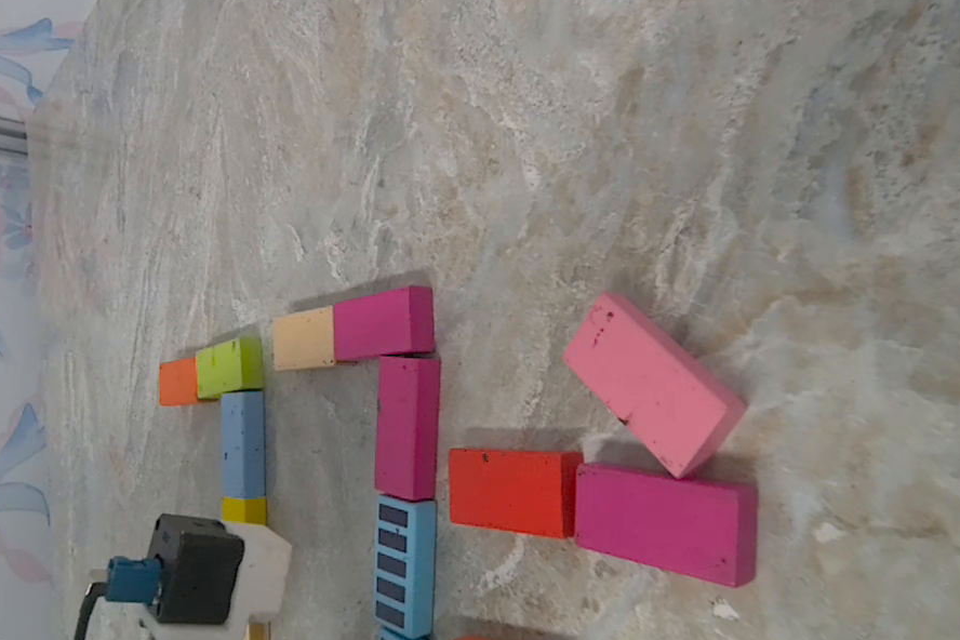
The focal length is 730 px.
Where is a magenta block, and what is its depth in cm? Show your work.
Position in the image: (684, 524)
Opposite edges: (575, 512), (756, 538)
Apparent span = √((756 − 575)² + (538 − 512)²) = 183 px
Real span ≈ 6.3 cm
Distance from the camera = focal length × real span / apparent span = 730 × 6.3 / 183 = 25.1 cm
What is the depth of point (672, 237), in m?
0.260
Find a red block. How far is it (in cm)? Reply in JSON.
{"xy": [511, 489], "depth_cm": 29.1}
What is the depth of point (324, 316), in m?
0.385
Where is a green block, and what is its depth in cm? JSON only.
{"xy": [230, 368], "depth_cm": 45.5}
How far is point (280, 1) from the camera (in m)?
0.448
